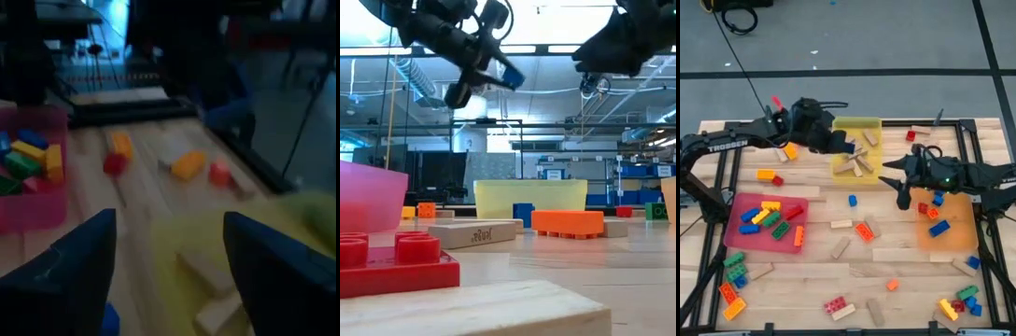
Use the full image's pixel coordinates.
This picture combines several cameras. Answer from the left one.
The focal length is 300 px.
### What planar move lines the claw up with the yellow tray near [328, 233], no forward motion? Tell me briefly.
9.3 inches right and 6.5 inches down, roughly.

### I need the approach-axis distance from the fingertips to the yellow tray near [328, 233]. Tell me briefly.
9.9 inches forward.

